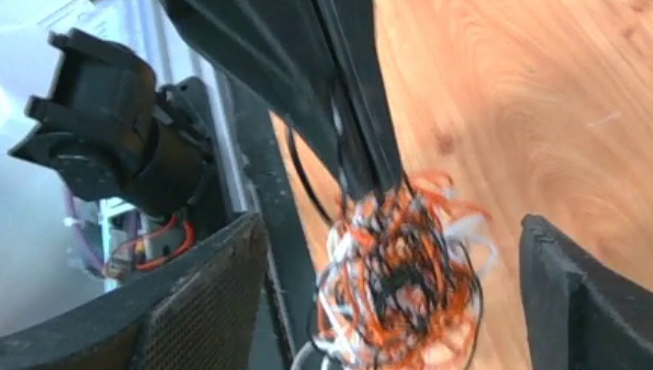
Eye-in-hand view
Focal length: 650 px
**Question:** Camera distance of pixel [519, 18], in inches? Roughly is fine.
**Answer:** 18 in

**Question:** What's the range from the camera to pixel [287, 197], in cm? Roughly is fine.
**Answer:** 49 cm

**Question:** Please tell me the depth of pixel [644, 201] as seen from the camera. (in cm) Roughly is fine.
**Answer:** 35 cm

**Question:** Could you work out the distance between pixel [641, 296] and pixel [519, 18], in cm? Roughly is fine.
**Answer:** 39 cm

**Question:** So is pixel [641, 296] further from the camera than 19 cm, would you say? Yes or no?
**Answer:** no

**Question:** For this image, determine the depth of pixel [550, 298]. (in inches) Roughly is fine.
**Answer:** 4 in

